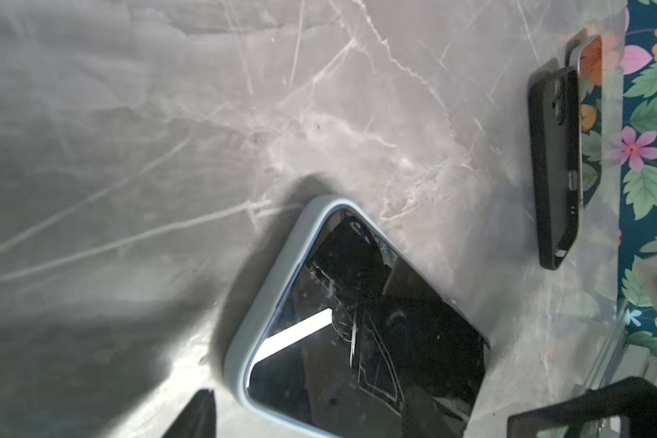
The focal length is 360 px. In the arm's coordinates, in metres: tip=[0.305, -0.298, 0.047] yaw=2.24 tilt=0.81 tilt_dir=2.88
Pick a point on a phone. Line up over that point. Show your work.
Phone: at (348, 332)
Spot straight below the gripper: (258, 377)
Gap right in the image ≈ 0.038 m
Gap up in the image ≈ 0.004 m
Image right, in the arm's axes = (cos(yaw), sin(yaw)) = (cos(2.24), sin(2.24)) = (-0.620, 0.784)
Image up, in the arm's axes = (-sin(yaw), cos(yaw)) = (-0.784, -0.620)
Move = gap right × image right + gap up × image up = 0.038 × (-0.620, 0.784) + 0.004 × (-0.784, -0.620) = (-0.027, 0.027) m
Goal = tip + move = (0.305, -0.298) + (-0.027, 0.027) = (0.278, -0.271) m
Length of the move = √((-0.027)² + 0.027²) = 0.038 m
Already lined up (within 0.02 m)? 0.038 ≥ 0.02, so no
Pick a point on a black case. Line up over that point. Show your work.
Black case: at (555, 89)
Spot straight below the gripper: (258, 377)
Gap right in the image ≈ 0.269 m
Gap up in the image ≈ 0.132 m
Image right, in the arm's axes = (cos(yaw), sin(yaw)) = (cos(2.24), sin(2.24)) = (-0.620, 0.784)
Image up, in the arm's axes = (-sin(yaw), cos(yaw)) = (-0.784, -0.620)
Move = gap right × image right + gap up × image up = 0.269 × (-0.620, 0.784) + 0.132 × (-0.784, -0.620) = (-0.270, 0.129) m
Goal = tip + move = (0.305, -0.298) + (-0.270, 0.129) = (0.035, -0.169) m
Length of the move = √((-0.270)² + 0.129²) = 0.299 m
Already lined up (within 0.02 m)? 0.299 ≥ 0.02, so no
